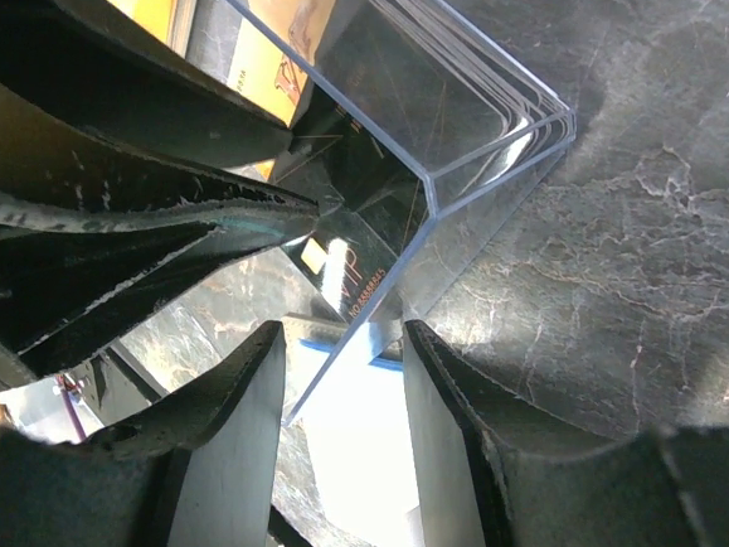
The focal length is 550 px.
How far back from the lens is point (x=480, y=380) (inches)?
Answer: 4.0 inches
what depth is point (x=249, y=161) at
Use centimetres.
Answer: 15.6 centimetres
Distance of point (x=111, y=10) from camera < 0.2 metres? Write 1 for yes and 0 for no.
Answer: 1
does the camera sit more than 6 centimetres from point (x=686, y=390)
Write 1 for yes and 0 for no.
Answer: 1
